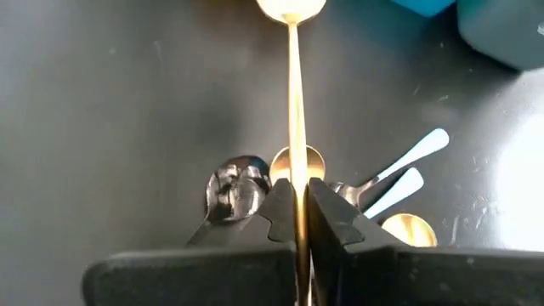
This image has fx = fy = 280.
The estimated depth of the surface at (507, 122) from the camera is 0.30 meters.
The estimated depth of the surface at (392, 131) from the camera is 0.25 meters.
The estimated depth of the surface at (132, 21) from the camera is 0.21 meters.
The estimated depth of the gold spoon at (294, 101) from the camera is 0.12 meters.
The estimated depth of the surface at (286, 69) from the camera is 0.24 meters.
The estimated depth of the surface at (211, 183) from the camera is 0.19 meters.
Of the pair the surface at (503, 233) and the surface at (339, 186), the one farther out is the surface at (503, 233).
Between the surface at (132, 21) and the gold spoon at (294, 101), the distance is 0.17 meters.
